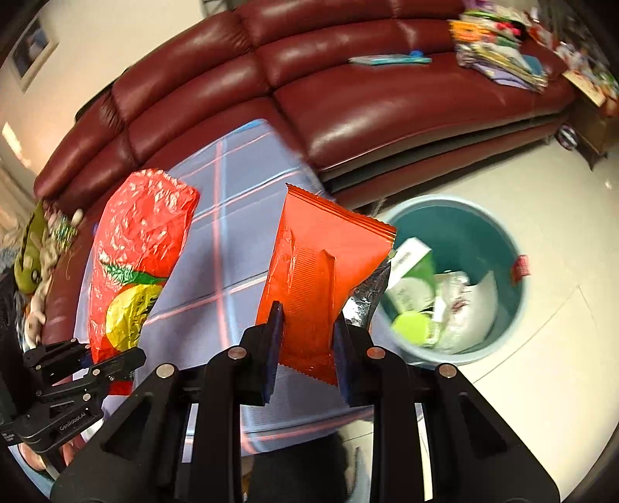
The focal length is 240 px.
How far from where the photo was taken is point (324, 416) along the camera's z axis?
16.3cm

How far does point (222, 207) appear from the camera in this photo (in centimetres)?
34.5

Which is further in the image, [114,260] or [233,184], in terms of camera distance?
[233,184]

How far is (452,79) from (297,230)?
868 millimetres

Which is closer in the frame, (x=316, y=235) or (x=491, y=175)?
(x=316, y=235)

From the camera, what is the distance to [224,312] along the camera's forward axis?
9.67 inches

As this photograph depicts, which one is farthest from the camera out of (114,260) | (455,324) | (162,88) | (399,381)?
(162,88)

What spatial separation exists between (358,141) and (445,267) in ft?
1.15

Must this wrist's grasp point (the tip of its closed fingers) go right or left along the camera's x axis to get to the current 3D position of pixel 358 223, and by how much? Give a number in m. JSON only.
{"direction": "right", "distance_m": 0.022}

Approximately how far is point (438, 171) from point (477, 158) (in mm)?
211

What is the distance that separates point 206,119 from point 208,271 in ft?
2.79

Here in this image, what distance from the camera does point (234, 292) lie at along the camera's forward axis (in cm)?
25.5

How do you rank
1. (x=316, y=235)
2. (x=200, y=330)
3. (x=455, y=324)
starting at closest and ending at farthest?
1. (x=316, y=235)
2. (x=200, y=330)
3. (x=455, y=324)

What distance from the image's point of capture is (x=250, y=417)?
174 millimetres

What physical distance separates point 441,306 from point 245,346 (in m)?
0.39

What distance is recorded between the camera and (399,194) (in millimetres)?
869

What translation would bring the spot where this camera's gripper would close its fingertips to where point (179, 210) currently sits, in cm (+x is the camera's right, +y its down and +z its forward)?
(-9.9, -6.6, 3.5)

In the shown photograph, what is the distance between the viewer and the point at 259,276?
0.26m

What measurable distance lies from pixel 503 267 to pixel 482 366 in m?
0.42

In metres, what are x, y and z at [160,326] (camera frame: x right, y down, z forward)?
(-0.192, 0.102, 0.258)

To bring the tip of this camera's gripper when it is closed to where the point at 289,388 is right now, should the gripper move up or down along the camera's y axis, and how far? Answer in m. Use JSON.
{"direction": "down", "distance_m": 0.087}

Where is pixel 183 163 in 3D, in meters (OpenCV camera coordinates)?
(-0.301, -0.209, 0.498)

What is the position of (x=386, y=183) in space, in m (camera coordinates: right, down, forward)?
(0.241, -0.199, 0.673)

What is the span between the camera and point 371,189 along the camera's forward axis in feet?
2.23

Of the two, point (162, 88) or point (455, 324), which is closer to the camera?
point (455, 324)

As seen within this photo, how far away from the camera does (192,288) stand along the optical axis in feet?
0.91

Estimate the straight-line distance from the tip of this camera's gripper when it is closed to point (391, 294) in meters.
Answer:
0.19
